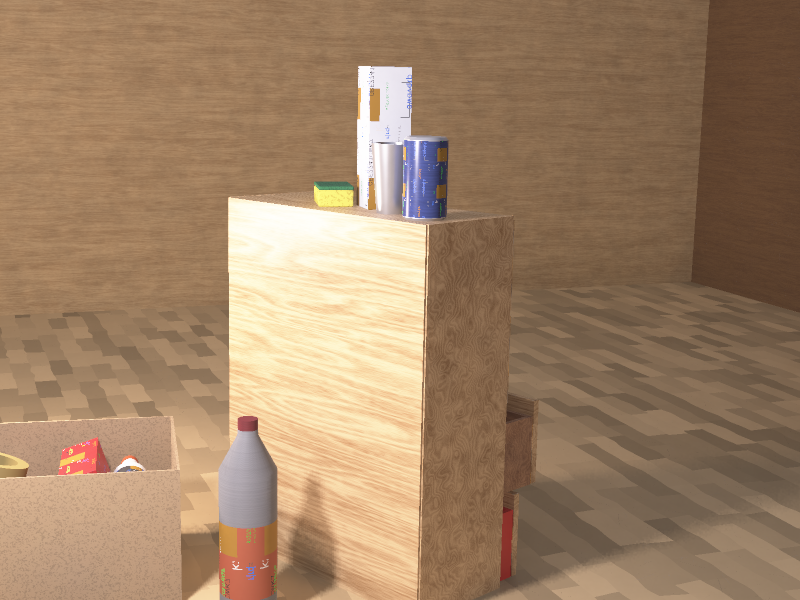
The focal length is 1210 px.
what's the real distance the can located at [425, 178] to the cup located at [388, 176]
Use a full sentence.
The real-world distance between the can located at [425, 178] and the cup located at [388, 176] is approximately 0.09 m.
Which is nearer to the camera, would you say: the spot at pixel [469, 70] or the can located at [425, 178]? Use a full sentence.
Out of the spot at pixel [469, 70] and the can located at [425, 178], closest to the camera is the can located at [425, 178].
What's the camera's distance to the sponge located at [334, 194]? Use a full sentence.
From where the picture was taken, the sponge located at [334, 194] is about 1.94 m away.
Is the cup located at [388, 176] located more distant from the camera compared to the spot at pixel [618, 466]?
No.
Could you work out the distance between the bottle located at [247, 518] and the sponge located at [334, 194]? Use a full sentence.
The Euclidean distance from the bottle located at [247, 518] to the sponge located at [334, 194] measures 0.53 m.
